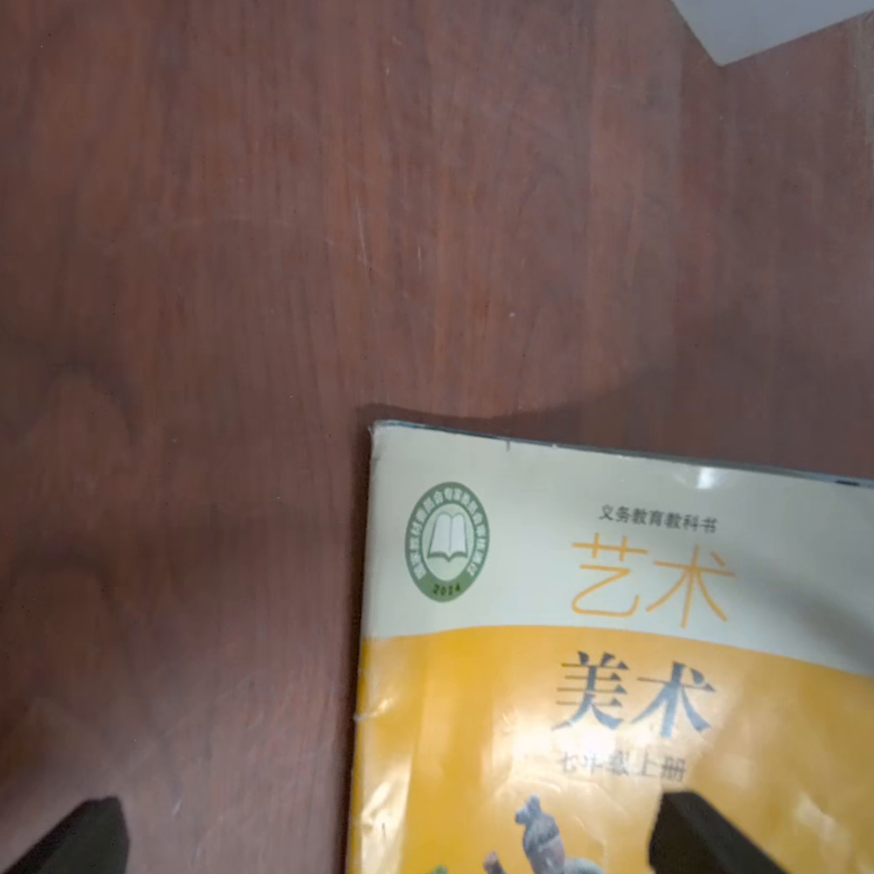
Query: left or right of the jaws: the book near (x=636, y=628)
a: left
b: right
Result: b
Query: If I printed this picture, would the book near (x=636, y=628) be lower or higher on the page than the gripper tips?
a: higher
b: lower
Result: a
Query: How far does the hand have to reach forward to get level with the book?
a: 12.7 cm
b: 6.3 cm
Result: b
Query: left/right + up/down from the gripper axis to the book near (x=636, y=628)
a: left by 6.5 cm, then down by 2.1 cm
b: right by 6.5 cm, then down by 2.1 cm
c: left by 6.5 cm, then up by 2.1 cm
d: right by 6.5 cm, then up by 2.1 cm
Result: b
